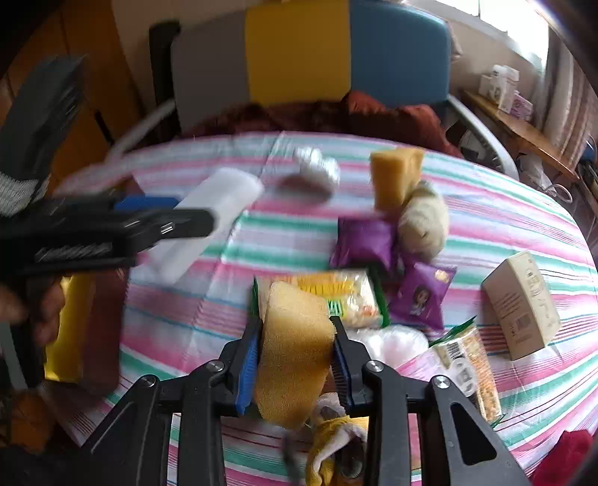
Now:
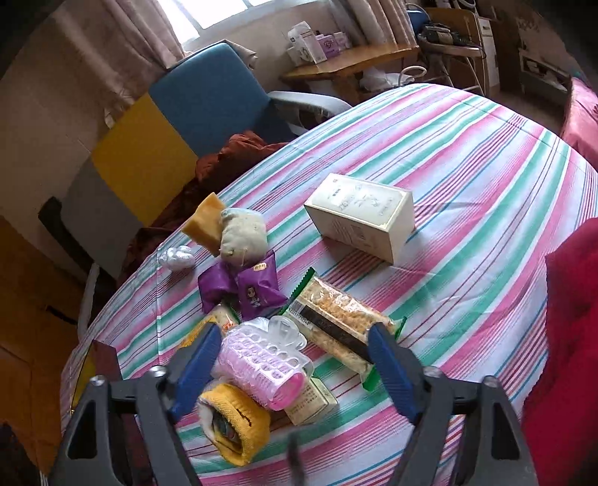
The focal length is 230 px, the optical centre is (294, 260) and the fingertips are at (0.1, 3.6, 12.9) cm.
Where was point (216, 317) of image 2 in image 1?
[355, 285]
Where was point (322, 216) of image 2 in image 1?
[511, 281]
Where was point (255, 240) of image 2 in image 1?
[443, 240]
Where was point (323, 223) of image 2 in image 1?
[501, 284]
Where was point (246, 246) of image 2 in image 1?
[438, 241]
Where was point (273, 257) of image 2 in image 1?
[451, 275]
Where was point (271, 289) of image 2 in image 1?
[440, 309]
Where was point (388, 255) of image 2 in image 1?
[518, 354]
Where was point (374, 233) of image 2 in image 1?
[534, 336]
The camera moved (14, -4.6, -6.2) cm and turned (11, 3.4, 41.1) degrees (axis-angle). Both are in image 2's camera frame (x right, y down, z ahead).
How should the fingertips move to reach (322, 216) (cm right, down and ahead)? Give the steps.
Same point in image 1: (511, 281)
Lens distortion: too large to triangulate
Estimated depth ≈ 22.2 cm
Right of the camera ≈ 2.8 cm
Down from the camera ≈ -4.4 cm
Offset = (right, down, depth) - fingertips = (2.8, -4.4, 22.2) - (0.1, 3.6, 12.9) = (2.7, -8.0, 9.3) cm
Between the fingers? no
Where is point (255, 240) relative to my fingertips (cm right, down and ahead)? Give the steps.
Same point in image 1: (443, 240)
Lens distortion: too large to triangulate
Estimated depth ≈ 26.2 cm
Right of the camera = (x - centre x) * depth / focal length = (255 - 294) * 26.2 / 230 = -4.4 cm
Down from the camera = (y - centre y) * depth / focal length = (240 - 260) * 26.2 / 230 = -2.3 cm
Offset = (right, down, depth) - fingertips = (-4.4, -2.3, 26.2) - (0.1, 3.6, 12.9) = (-4.5, -5.9, 13.3) cm
Between the fingers? no
